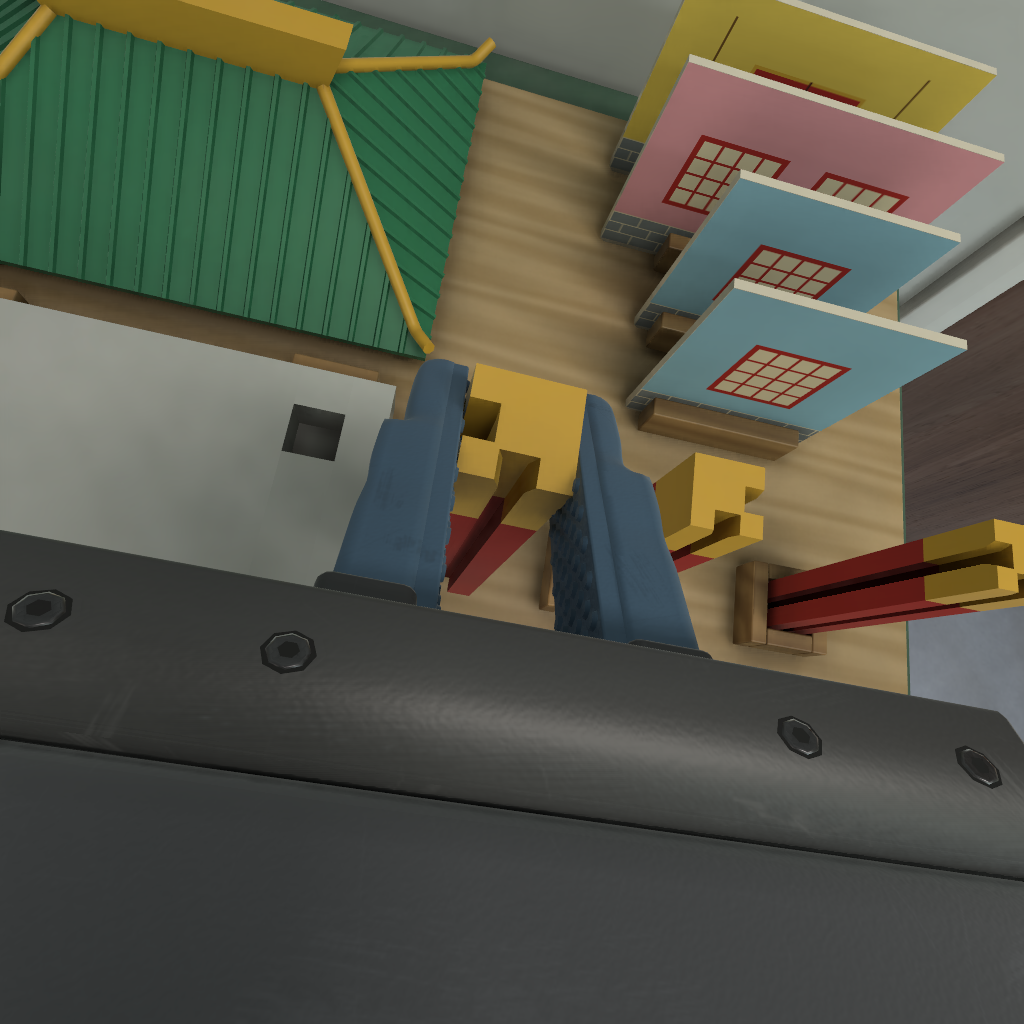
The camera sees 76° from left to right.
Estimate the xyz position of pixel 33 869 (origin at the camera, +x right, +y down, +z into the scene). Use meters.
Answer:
(-0.030, 0.022, 0.041)

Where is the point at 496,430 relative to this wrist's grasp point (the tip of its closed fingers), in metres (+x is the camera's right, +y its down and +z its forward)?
(-0.002, 0.007, -0.029)

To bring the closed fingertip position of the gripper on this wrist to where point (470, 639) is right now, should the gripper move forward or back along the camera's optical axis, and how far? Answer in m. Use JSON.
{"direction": "back", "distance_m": 0.086}

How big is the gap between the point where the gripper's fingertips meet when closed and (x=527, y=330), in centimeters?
21.3

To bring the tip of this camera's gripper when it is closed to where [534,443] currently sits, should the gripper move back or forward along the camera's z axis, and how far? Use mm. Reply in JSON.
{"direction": "back", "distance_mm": 29}

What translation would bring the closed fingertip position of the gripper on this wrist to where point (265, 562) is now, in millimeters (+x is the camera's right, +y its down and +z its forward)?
(-100, 43, 117)

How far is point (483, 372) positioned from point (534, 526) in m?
0.037

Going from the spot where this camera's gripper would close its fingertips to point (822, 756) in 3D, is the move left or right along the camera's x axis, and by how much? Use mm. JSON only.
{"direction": "right", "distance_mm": 31}

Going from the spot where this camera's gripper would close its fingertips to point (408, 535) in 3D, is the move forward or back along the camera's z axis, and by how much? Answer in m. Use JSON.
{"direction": "back", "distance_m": 0.058}

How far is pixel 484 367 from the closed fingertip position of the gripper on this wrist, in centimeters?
2.7

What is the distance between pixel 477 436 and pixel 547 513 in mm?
22

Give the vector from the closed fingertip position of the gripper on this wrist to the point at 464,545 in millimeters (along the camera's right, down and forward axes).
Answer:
(-14, 32, 48)

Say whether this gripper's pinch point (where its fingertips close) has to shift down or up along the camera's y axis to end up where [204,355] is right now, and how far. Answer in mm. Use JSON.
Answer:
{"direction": "up", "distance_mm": 46}

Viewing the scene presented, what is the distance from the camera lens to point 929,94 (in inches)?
12.38

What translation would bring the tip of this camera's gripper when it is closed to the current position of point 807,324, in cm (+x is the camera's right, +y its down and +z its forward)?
(11.5, -5.0, 10.3)

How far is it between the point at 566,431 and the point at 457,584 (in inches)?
4.62

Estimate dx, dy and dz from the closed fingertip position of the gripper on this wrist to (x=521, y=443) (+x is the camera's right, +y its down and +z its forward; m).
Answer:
(0.002, 0.009, -0.029)

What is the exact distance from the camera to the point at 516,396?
124 millimetres

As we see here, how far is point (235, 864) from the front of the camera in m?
0.044

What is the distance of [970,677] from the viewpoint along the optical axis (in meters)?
1.281
